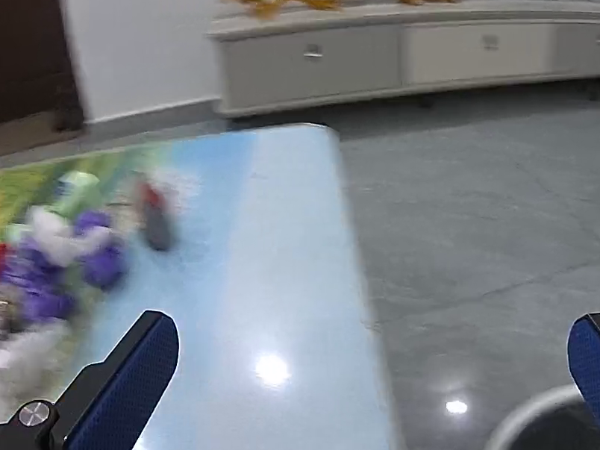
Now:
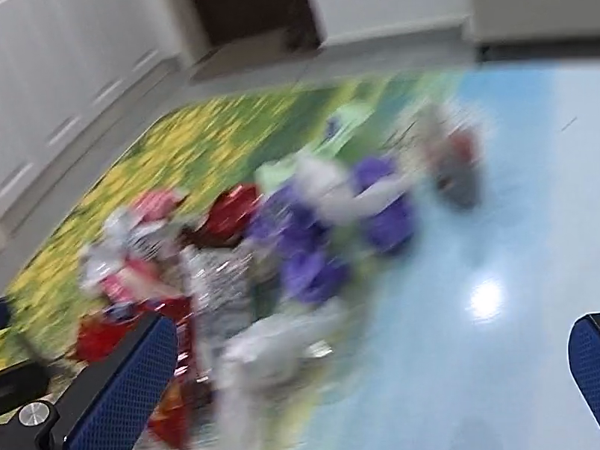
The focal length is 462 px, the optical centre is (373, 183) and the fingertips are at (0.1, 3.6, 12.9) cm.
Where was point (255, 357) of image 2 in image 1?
[7, 367]
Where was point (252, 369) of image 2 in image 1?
[6, 376]
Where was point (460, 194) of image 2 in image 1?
[154, 237]
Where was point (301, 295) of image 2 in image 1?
[38, 321]
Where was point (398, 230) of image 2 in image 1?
[107, 269]
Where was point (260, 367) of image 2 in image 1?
[12, 375]
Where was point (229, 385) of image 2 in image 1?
out of view
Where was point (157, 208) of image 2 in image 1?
out of view
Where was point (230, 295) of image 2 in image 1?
out of view
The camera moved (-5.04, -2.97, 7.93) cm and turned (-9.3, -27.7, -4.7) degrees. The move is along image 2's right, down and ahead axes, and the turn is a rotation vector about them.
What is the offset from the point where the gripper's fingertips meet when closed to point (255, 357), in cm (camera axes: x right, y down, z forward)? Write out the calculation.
Same point in image 1: (7, 367)
Lens distortion: too large to triangulate
Depth by eye: about 20.7 cm
Right of the camera: about -5.7 cm
Down from the camera: about 8.4 cm
From the fingertips = (right, down, depth) - fingertips = (-5.7, 8.4, 20.7) - (0.1, 3.6, 12.9) = (-5.8, 4.8, 7.8) cm
Between the fingers? no
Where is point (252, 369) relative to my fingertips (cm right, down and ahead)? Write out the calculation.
Same point in image 1: (6, 376)
Lens distortion: too large to triangulate
Depth by eye: about 20.7 cm
Right of the camera: about -5.9 cm
Down from the camera: about 9.1 cm
From the fingertips = (right, down, depth) - fingertips = (-5.9, 9.1, 20.7) - (0.1, 3.6, 12.9) = (-6.0, 5.5, 7.8) cm
Between the fingers? no
